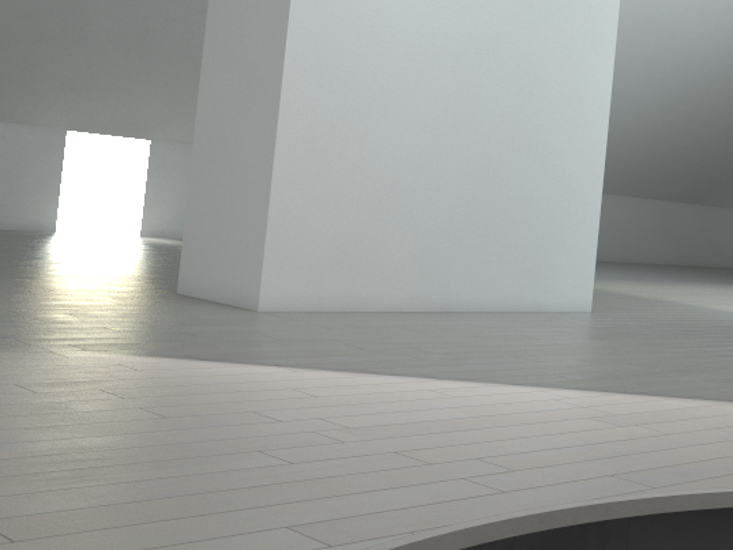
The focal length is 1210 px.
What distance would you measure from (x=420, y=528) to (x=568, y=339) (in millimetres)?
3720

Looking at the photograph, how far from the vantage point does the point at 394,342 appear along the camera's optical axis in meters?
5.22

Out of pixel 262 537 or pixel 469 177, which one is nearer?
pixel 262 537

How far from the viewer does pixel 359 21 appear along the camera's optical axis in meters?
6.15

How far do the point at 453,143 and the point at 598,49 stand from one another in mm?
1441

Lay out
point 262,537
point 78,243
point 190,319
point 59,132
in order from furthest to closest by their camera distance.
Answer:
1. point 59,132
2. point 78,243
3. point 190,319
4. point 262,537

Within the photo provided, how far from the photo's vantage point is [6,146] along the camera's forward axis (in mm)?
10381

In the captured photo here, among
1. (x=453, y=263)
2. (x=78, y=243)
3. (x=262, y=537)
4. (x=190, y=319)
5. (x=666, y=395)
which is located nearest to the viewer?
(x=262, y=537)

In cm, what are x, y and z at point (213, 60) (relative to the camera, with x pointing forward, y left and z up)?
(630, 80, 112)

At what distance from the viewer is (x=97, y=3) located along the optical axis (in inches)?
367

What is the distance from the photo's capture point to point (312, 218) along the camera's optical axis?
6.10 m

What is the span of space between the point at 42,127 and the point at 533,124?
5.13 m

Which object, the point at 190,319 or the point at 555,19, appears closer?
the point at 190,319

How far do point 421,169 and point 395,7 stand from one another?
89 centimetres

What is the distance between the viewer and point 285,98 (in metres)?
5.89

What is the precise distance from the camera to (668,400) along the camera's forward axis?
14.0 feet

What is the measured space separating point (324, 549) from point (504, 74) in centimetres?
510

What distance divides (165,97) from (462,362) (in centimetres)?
664

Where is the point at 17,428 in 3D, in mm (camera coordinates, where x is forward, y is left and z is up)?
(2935, 814, -352)

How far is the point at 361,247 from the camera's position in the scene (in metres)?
6.35

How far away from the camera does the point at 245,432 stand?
3115mm

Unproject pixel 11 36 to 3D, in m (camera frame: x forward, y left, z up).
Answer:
(9.36, 2.74, 1.85)

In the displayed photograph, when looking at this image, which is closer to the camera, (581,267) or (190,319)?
(190,319)
